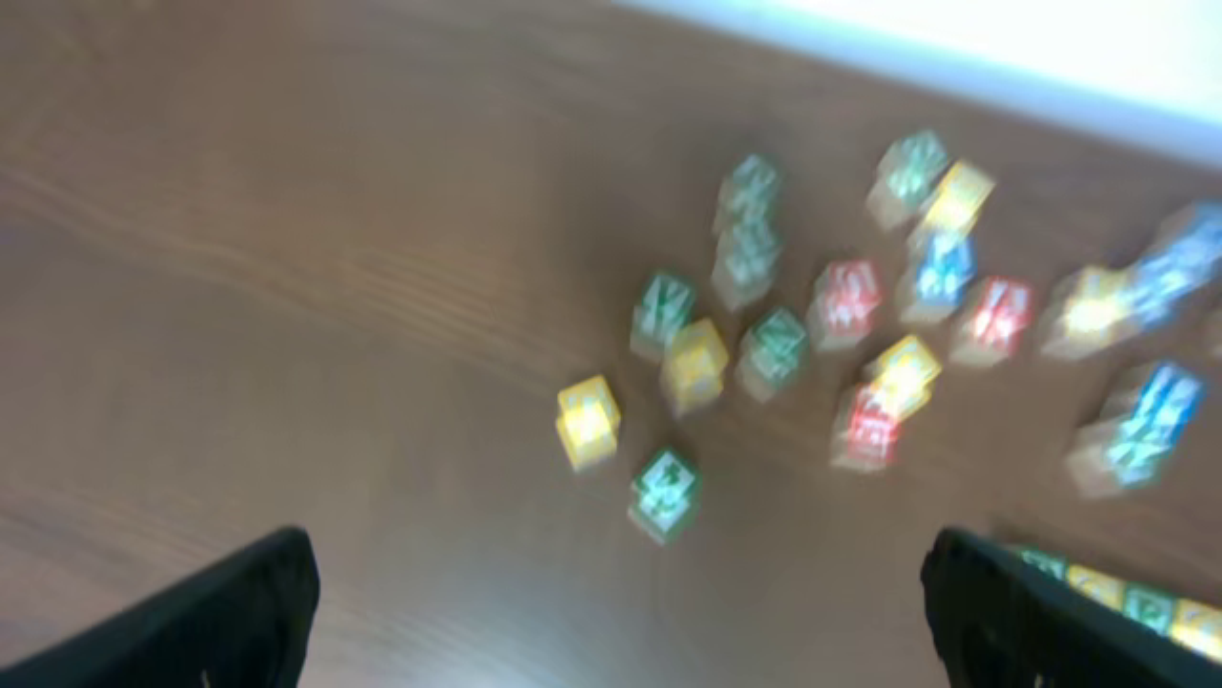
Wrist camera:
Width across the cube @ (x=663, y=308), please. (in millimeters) 30 millimeters, roughly.
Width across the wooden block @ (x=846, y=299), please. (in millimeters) 38 millimeters, roughly.
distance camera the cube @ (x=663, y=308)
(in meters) Maybe 0.389 meters.
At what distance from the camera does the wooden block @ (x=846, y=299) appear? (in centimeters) It's about 39.4 centimeters away.
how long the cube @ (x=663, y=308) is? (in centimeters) 5.6 centimeters.
